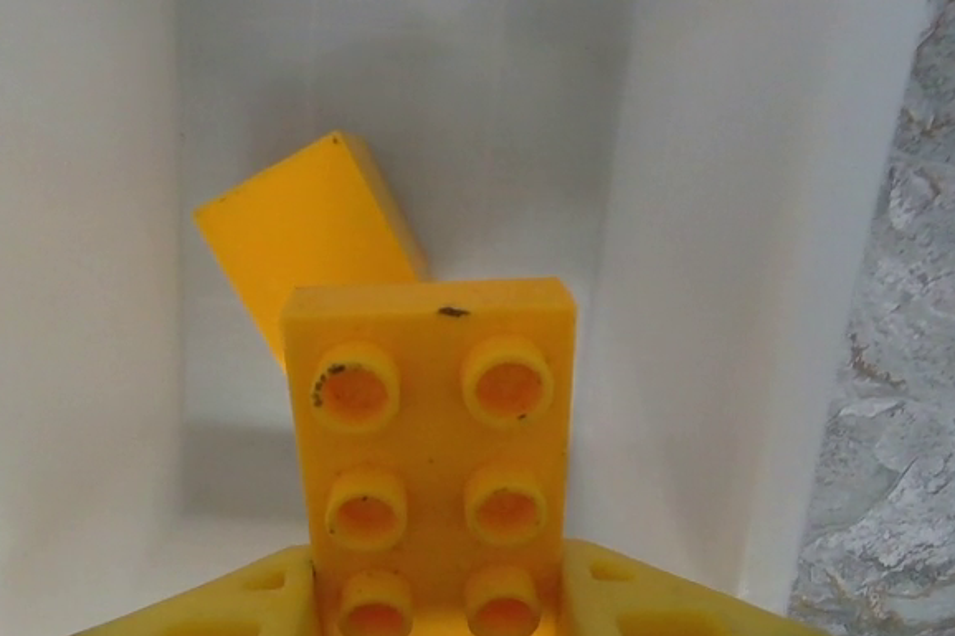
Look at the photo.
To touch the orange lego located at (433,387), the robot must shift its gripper 1 mm left, 34 mm up and 4 mm back.
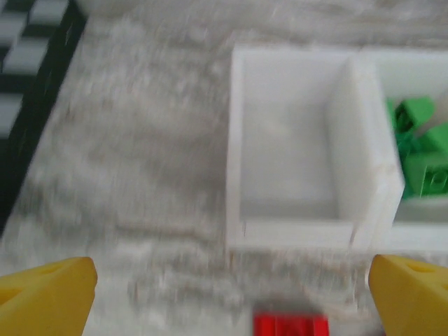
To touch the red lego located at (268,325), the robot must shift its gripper 31 mm right, 136 mm down and 75 mm forward.
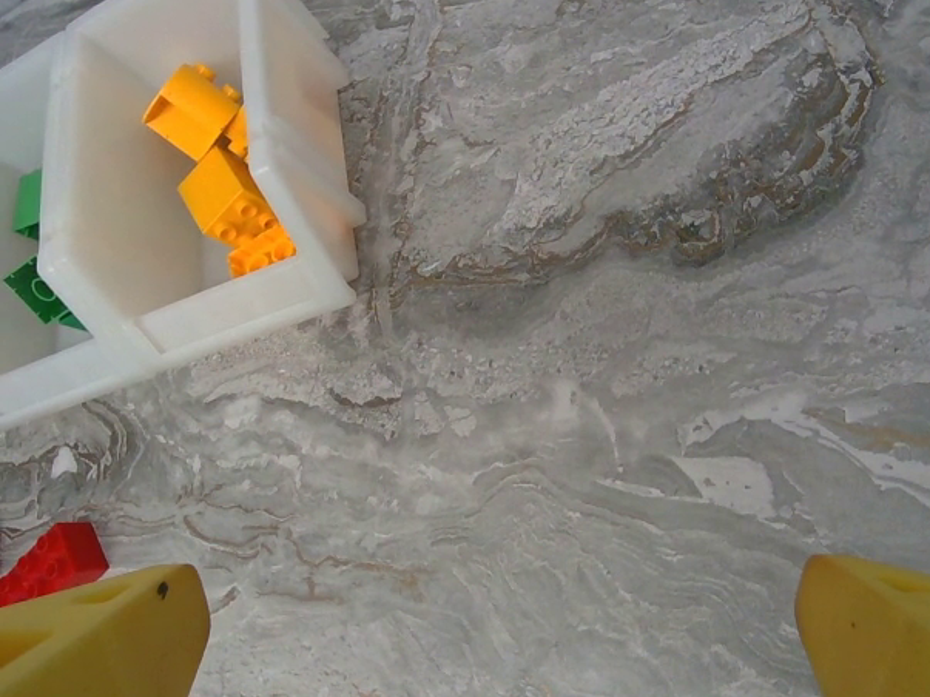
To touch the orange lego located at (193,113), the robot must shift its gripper 153 mm left, 57 mm up and 259 mm forward.
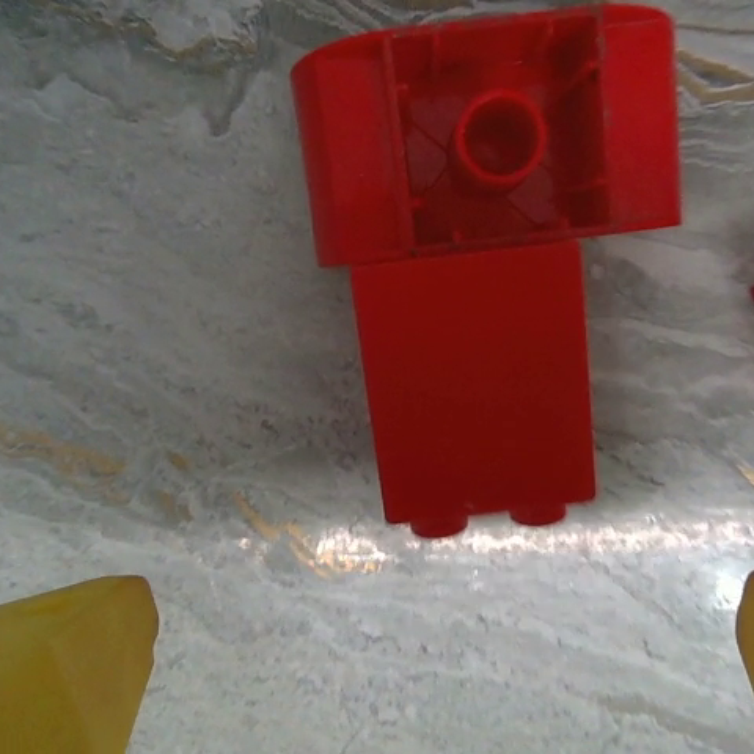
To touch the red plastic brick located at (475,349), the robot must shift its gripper 4 mm right, 38 mm up and 10 mm forward.
